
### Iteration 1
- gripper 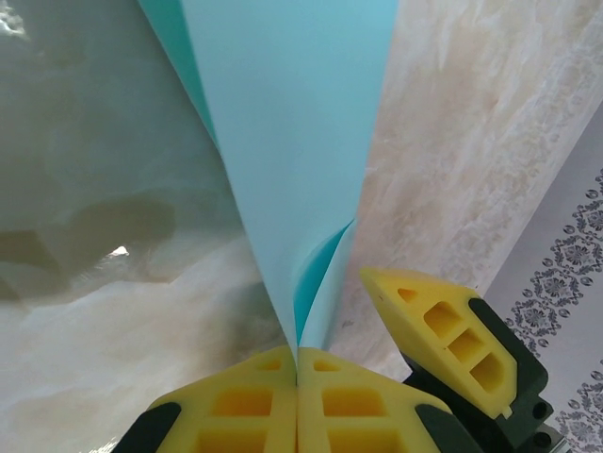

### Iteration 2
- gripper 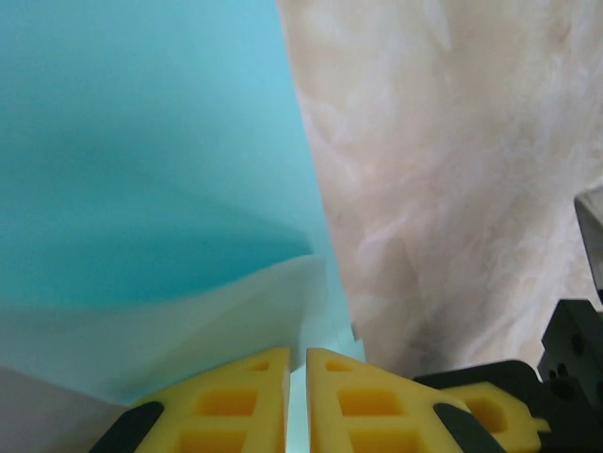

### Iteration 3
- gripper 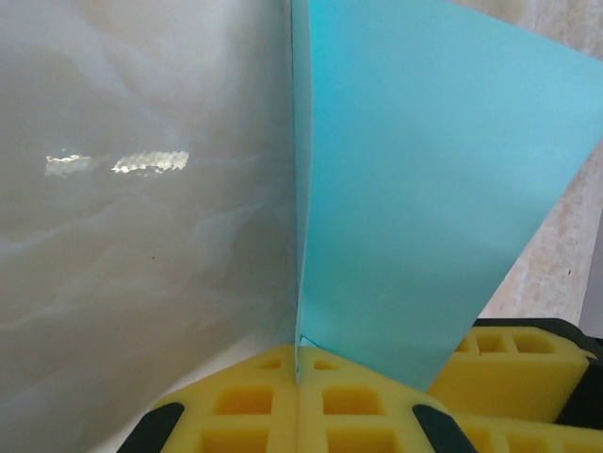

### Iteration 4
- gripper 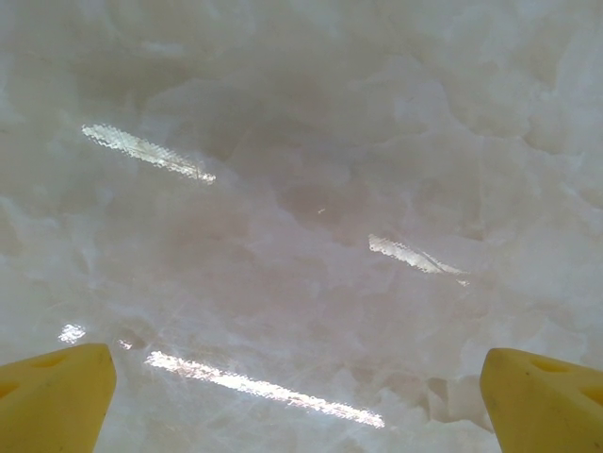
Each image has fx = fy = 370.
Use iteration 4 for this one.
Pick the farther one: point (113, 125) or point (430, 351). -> Point (430, 351).
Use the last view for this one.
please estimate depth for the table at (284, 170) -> 14.0 cm.
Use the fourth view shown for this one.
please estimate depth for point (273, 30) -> 13.1 cm.
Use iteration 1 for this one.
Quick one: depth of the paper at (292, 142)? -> 11.4 cm.
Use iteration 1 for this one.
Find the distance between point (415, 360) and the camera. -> 14.7 cm.
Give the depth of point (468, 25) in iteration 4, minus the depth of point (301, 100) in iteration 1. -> 3.1 cm.
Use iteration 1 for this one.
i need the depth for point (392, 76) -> 13.3 cm.
